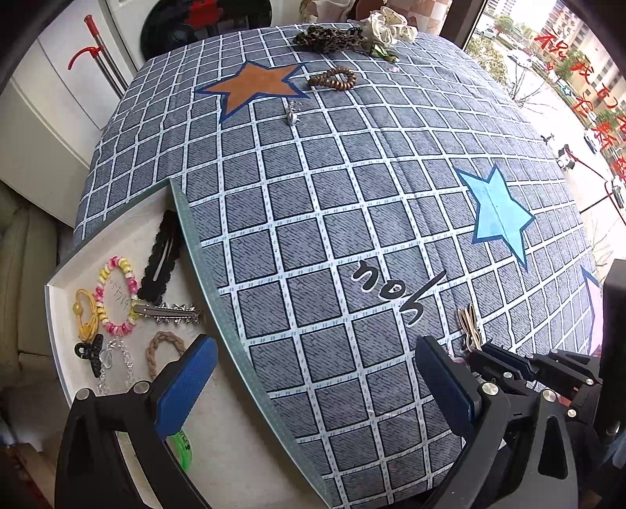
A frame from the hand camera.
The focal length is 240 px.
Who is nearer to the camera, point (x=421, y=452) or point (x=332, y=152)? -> Point (x=421, y=452)
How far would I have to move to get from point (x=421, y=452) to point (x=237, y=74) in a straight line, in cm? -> ~49.3 centimeters
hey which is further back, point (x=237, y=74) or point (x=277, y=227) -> Point (x=237, y=74)
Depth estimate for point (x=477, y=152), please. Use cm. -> ~22.9 centimeters
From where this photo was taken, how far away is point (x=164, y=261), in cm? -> ~17.6 centimeters
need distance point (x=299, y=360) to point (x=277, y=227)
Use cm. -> ~10.6 centimeters
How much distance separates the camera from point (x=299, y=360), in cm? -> ~16.9 centimeters
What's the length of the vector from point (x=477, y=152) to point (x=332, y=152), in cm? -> ~19.1 centimeters
